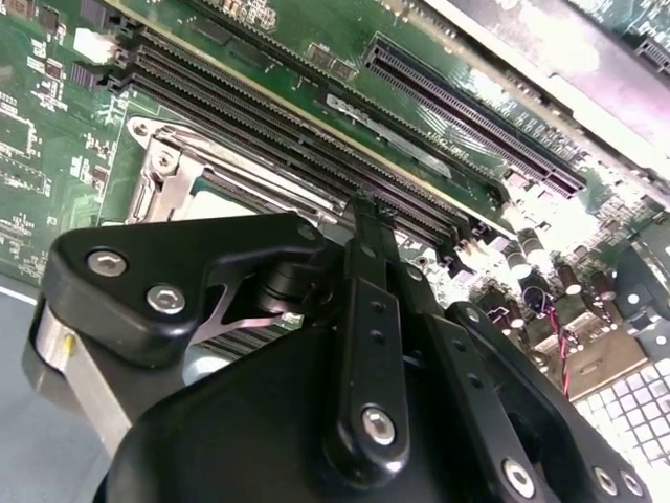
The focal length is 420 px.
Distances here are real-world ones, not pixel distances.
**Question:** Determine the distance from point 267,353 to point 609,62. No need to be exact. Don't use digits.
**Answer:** seventy-five millimetres

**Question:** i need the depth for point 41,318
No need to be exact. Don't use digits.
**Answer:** seventy-five millimetres

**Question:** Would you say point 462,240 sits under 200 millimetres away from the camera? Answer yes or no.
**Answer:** yes

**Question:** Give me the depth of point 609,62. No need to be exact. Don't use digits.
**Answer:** sixty-six millimetres

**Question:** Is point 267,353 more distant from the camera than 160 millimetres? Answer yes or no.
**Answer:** no

